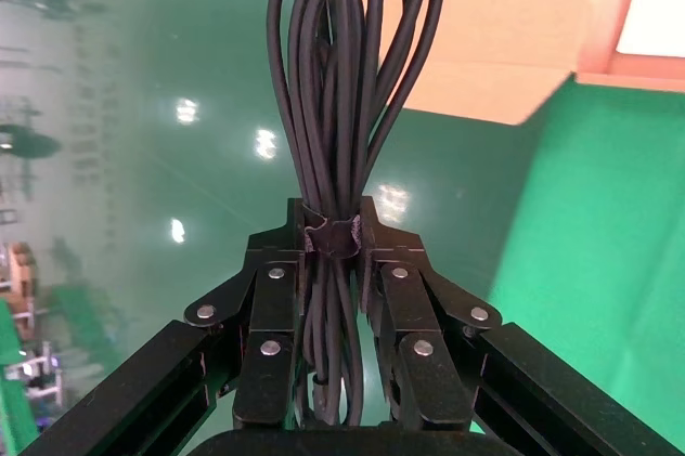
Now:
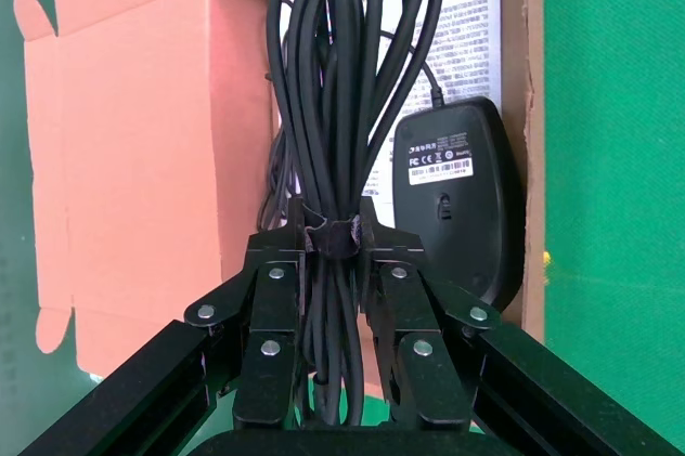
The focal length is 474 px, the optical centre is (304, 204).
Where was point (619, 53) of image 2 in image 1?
out of view
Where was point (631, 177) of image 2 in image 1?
out of view
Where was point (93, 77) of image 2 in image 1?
out of view
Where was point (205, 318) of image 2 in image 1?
on the gripper
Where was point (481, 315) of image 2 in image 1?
on the gripper
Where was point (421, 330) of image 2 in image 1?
on the gripper
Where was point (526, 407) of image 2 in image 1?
on the gripper
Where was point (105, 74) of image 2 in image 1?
out of view
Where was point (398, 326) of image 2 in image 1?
on the gripper
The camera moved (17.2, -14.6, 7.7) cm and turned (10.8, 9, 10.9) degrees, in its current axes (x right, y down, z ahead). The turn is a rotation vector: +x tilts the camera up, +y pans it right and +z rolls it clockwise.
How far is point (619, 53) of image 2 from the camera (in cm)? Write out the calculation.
Same point in image 1: out of view, so can't triangulate
Depth by eye ≈ 18.4 cm
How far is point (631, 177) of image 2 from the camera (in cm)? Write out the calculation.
Same point in image 1: out of view, so can't triangulate
Depth by eye ≈ 18.7 cm
